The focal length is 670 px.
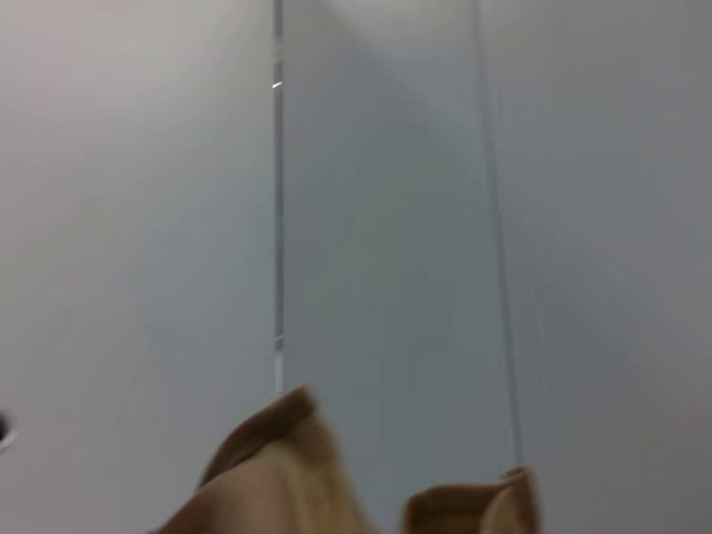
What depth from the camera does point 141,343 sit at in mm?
806

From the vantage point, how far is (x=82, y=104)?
0.74m

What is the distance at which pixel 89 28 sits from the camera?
2.430 ft

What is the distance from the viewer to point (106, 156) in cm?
77.1

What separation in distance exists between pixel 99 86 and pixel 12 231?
0.603ft

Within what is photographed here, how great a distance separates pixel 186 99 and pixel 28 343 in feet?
1.08

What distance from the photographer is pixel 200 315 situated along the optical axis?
2.761ft

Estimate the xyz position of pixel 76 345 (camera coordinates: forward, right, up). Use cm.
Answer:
(77.1, -32.6, -8.7)

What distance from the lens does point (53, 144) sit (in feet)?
2.43

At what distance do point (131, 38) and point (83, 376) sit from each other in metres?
0.39

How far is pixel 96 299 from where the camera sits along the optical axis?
2.546 feet

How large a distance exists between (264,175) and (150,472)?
1.286 feet

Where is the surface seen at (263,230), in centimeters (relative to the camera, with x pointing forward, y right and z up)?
(87.9, -13.1, 4.9)

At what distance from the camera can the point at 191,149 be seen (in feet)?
2.70

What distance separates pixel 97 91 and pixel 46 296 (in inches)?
9.17

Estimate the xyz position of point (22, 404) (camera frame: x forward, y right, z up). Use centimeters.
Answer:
(74.6, -37.3, -14.9)

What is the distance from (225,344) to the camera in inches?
33.88

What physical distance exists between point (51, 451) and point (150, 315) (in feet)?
0.60
